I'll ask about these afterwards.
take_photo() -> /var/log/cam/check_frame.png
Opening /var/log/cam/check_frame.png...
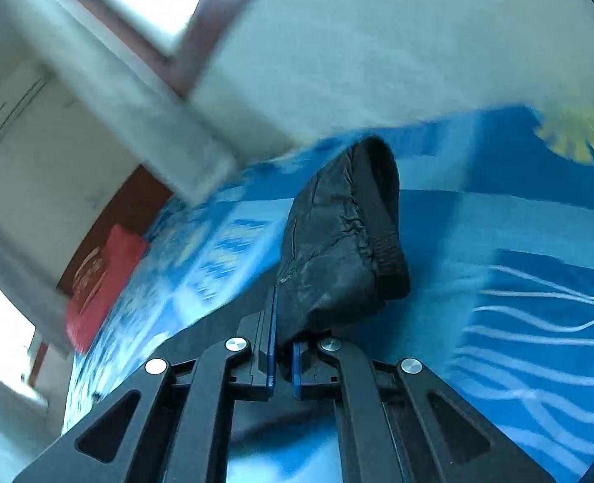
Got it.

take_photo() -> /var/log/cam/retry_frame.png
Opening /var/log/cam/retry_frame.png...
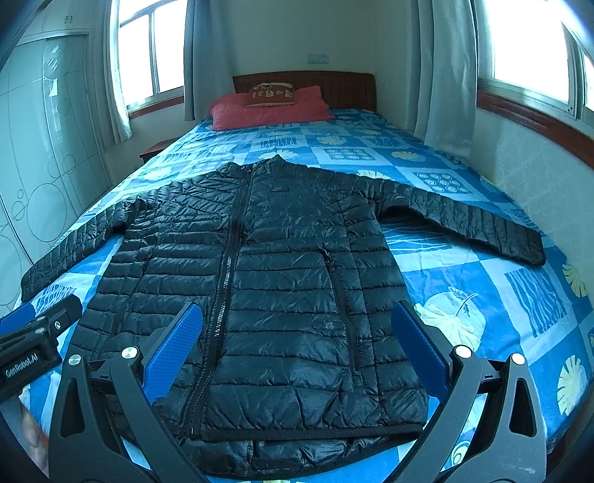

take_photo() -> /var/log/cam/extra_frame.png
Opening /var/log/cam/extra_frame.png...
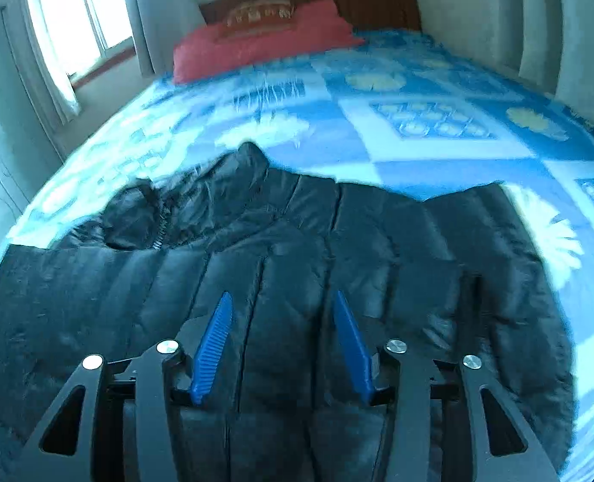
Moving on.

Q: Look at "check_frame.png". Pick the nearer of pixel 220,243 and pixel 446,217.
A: Pixel 446,217
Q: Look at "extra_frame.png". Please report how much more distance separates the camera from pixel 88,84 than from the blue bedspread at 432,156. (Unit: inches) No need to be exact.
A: 35 in
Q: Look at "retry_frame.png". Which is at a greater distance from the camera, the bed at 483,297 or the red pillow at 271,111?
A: The red pillow
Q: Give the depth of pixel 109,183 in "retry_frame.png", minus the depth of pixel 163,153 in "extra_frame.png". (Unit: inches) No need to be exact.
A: 57 in
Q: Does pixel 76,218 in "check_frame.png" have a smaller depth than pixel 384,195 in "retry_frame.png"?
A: No
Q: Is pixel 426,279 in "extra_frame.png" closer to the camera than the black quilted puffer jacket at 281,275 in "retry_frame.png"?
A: Yes
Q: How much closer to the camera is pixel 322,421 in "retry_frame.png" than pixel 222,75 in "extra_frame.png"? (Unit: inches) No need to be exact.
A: 25 in
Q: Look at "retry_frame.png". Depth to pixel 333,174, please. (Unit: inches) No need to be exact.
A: 23 in
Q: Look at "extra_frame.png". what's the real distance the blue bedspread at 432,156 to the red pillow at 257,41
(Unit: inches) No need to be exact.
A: 36 in
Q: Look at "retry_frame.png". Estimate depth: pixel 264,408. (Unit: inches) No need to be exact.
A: 6 in
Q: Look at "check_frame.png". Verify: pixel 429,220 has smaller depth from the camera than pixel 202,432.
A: No
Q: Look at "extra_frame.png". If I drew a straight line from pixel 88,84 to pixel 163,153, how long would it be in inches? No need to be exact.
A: 67 in
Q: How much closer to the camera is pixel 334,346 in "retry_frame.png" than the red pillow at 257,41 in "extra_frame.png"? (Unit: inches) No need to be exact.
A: 22 in
